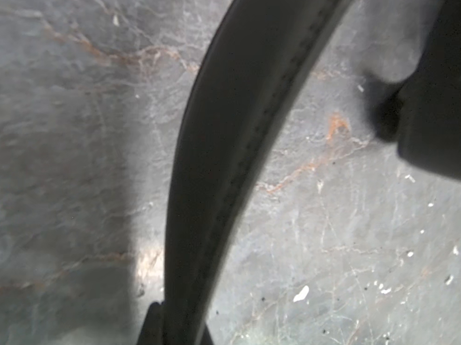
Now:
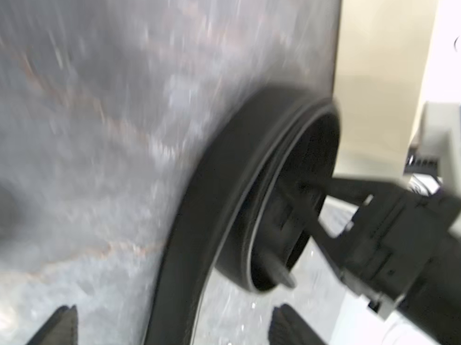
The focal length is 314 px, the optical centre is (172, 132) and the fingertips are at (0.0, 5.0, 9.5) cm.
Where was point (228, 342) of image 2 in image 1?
[407, 251]
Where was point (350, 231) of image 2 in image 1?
out of view
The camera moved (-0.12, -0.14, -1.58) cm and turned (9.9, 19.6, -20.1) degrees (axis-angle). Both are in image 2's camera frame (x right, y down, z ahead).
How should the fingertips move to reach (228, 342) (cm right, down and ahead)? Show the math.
Same point in image 1: (407, 251)
Lens distortion: small
Without the rotation = (407, 251) rotated by (-9.9, -19.6, 20.1) degrees = (227, 347)
Disparity in y = 347 - 342 = 5 px, too small to triangulate
Estimated depth ~ 26.4 cm
Right of the camera ~ 4.7 cm
Down from the camera ~ 16.6 cm
From the fingertips = (right, down, depth) - fingertips = (4.7, 16.6, 26.4) - (0.0, 5.0, 9.5) = (4.7, 11.6, 16.9) cm
Between the fingers? no
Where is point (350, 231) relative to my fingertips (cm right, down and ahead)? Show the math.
Same point in image 1: out of view, so can't triangulate
Estimated depth ~ 19.8 cm
Right of the camera ~ 11.3 cm
Down from the camera ~ 5.8 cm
From the fingertips = (right, down, depth) - fingertips = (11.3, 5.8, 19.8) - (0.0, 5.0, 9.5) = (11.3, 0.8, 10.3) cm
Between the fingers? no
